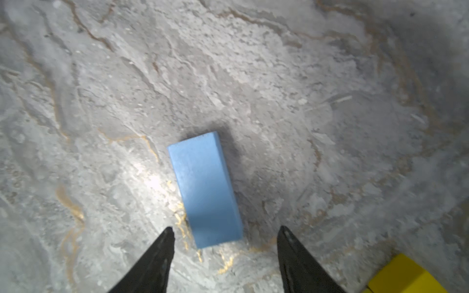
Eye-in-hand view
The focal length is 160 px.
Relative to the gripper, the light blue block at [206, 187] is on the left.
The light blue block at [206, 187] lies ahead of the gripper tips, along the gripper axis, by 1 cm.
